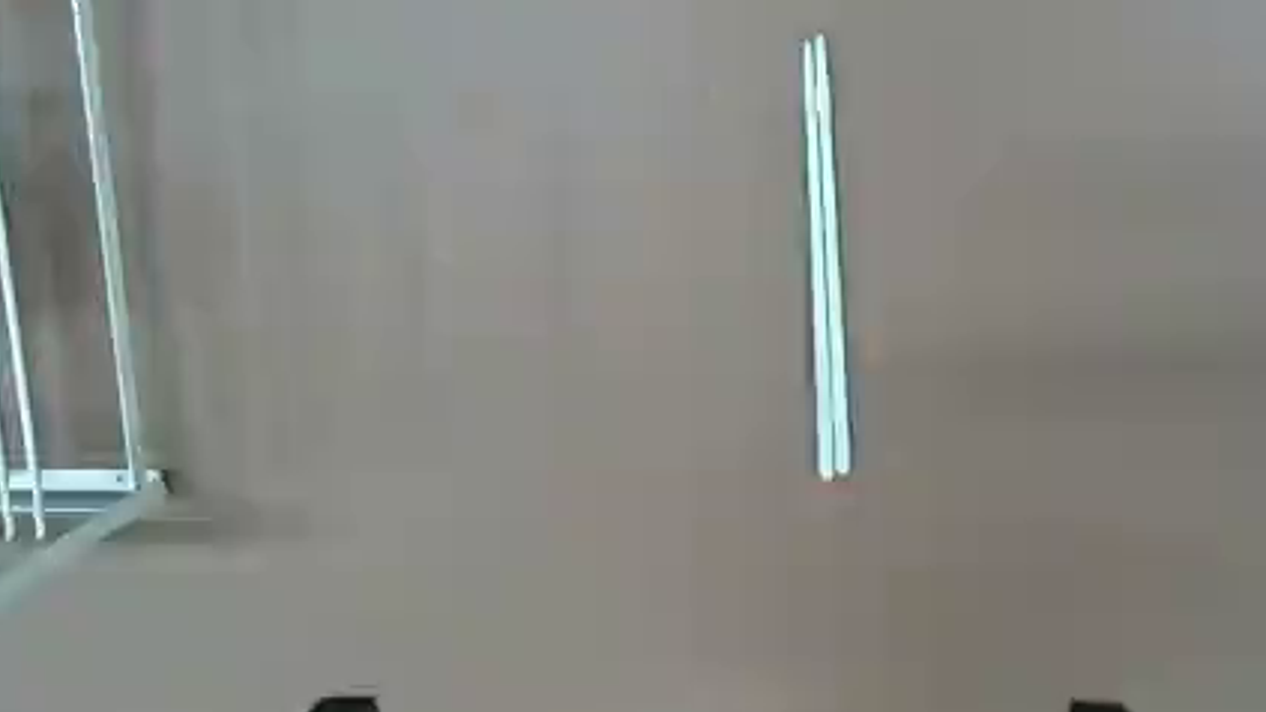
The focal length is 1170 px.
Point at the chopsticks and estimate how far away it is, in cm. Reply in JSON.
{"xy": [821, 258], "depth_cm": 60.3}
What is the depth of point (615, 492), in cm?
63.2
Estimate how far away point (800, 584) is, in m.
0.640
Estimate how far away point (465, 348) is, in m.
0.617
